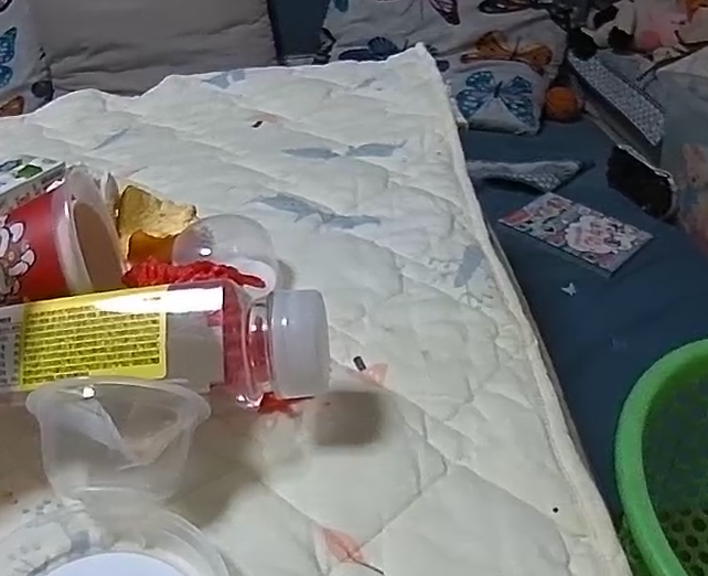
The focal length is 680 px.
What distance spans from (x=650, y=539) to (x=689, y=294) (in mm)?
762

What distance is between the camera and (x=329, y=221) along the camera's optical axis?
1.420 ft

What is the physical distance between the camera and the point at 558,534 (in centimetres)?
23.0

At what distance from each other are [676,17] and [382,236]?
4.382ft

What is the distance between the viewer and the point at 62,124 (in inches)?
25.21

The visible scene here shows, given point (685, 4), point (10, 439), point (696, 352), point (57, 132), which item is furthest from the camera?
point (685, 4)

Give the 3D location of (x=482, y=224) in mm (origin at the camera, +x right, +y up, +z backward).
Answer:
(83, 43, -437)

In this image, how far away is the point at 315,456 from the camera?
26.5 cm

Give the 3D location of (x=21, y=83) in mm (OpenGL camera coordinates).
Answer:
(-861, 580, -1608)

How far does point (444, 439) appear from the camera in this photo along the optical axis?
0.894 feet

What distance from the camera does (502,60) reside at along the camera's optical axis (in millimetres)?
1563

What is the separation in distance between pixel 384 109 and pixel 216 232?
247 millimetres

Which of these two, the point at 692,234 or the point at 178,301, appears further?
the point at 692,234

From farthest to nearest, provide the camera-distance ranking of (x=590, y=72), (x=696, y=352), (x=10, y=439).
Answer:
(x=590, y=72)
(x=696, y=352)
(x=10, y=439)

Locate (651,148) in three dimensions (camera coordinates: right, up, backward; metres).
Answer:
(0.581, 0.294, -1.239)

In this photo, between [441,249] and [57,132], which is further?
[57,132]

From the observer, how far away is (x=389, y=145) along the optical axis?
537 mm

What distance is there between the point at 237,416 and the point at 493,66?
4.755ft

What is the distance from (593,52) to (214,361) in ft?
5.317

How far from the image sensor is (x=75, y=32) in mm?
1573

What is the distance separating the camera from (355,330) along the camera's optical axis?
33.4 centimetres

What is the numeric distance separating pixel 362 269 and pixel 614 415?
1.542 feet

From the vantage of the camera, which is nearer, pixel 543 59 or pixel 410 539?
pixel 410 539
